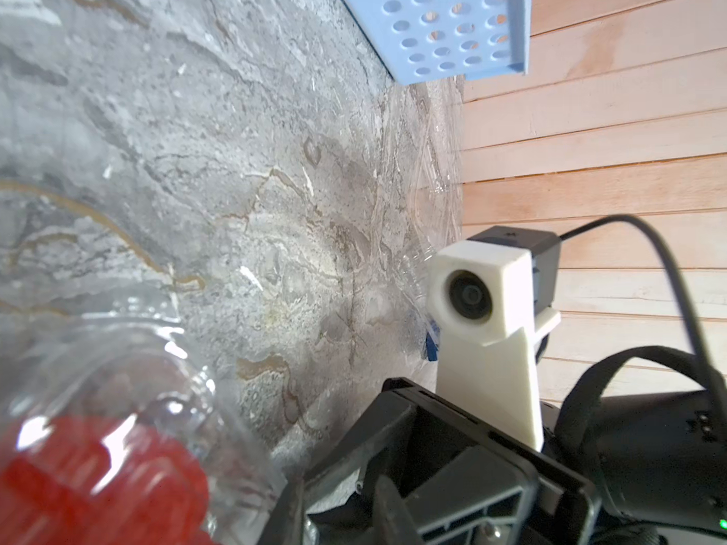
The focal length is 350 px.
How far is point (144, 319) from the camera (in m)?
0.09
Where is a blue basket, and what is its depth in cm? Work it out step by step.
Position in the image: (442, 26)
Opposite edges: (364, 31), (529, 31)
Size in pixels = 529 - 364 = 165 px
Real size: about 8.4 cm
Depth = focal length * real size / size in pixels = 350 * 8.4 / 165 = 17.8 cm
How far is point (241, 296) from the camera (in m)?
0.12
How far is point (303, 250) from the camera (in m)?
0.15
